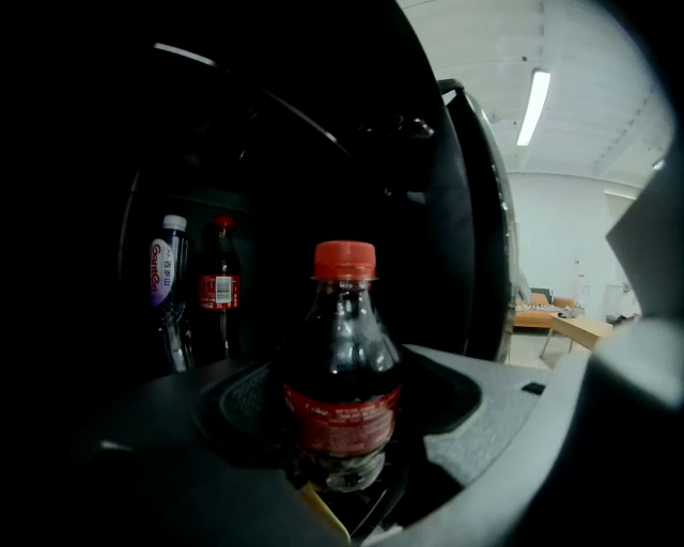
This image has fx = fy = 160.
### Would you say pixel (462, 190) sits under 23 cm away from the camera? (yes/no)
Yes

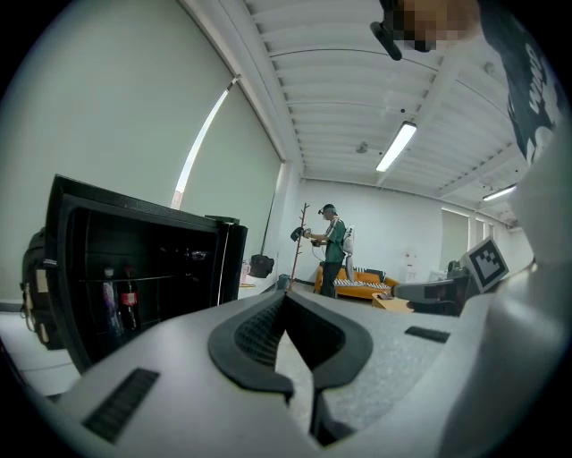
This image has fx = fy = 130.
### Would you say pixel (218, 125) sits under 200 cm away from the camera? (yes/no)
Yes

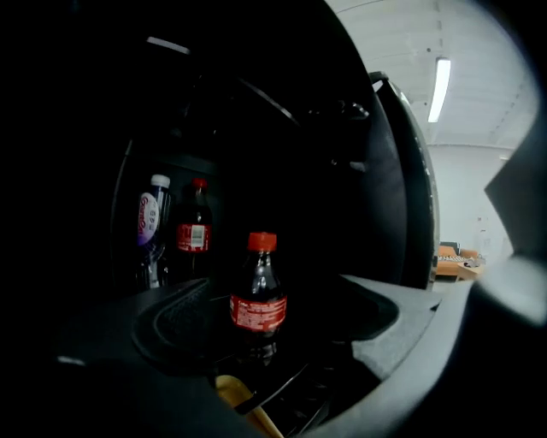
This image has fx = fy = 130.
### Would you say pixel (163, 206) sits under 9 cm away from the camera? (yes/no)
No

